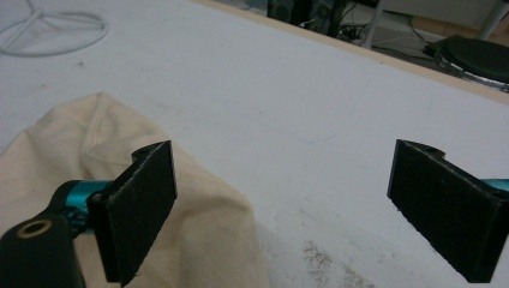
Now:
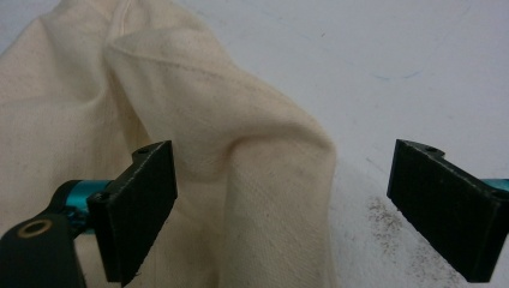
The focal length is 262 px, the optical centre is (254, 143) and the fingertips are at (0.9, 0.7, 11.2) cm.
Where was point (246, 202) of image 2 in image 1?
[190, 257]
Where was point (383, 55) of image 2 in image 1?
[308, 124]
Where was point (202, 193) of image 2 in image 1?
[163, 258]
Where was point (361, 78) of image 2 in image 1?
[292, 144]
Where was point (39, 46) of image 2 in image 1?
[23, 153]
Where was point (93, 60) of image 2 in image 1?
[72, 163]
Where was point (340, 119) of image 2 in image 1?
[277, 180]
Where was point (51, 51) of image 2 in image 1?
[34, 157]
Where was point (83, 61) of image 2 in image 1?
[63, 164]
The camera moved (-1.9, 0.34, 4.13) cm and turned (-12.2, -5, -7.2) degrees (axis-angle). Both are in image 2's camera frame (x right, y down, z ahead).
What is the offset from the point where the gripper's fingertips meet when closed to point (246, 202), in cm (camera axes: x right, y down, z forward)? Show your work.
In image 1: (190, 257)
Lens distortion: small
Corrected for the turn = (190, 257) rotated by (12.2, 5, 7.2) degrees = (208, 187)
Parallax in x = 208 - 246 = -38 px
Pixels from centre = 208 - 254 = -46 px
Depth = (focal length · move right - pixels from centre · move ahead) / parallax = (262 · (-1.9) - (-46) · 4.13) / (-38) = (-497.8 - (-189.98)) / (-38) = -307.82 / (-38) = 8.1 cm
Right of the camera = (x - centre x) · depth / focal length = (246 - 254) · 8.1 / 262 = -0.2 cm
Down from the camera = (y - centre y) · depth / focal length = (202 - 143) · 8.1 / 262 = 1.8 cm
Offset = (right, down, depth) - fingertips = (-0.2, 1.8, 8.1) - (0.9, 0.7, 11.2) = (-1.1, 1.1, -3.1) cm
Would closing now pinch that exact spot? maybe
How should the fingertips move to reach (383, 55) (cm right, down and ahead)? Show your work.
In image 1: (308, 124)
Lens distortion: small
Corrected for the turn = (308, 124) rotated by (12.2, 5, 7.2) degrees = (341, 74)
Parallax in x = 341 - 383 = -42 px
Pixels from centre = 341 - 254 = 87 px
Depth = (focal length · move right - pixels from centre · move ahead) / parallax = (262 · (-1.9) - 87 · 4.13) / (-42) = (-497.8 - 359.31) / (-42) = -857.11 / (-42) = 20.4 cm
Right of the camera = (x - centre x) · depth / focal length = (383 - 254) · 20.4 / 262 = 10.0 cm
Down from the camera = (y - centre y) · depth / focal length = (55 - 143) · 20.4 / 262 = -6.9 cm
Offset = (right, down, depth) - fingertips = (10.0, -6.9, 20.4) - (0.9, 0.7, 11.2) = (9.1, -7.6, 9.2) cm
Would closing now pinch that exact spot? no
